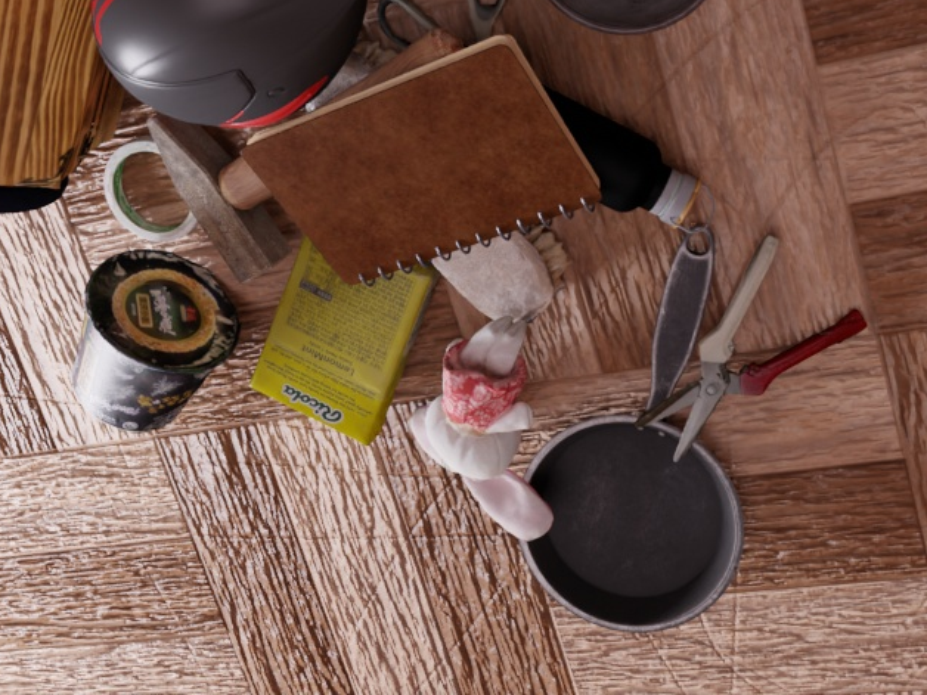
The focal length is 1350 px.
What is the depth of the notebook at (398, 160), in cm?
100.7
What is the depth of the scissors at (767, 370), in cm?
105.8
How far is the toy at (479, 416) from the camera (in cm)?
110.7
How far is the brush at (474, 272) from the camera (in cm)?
108.6
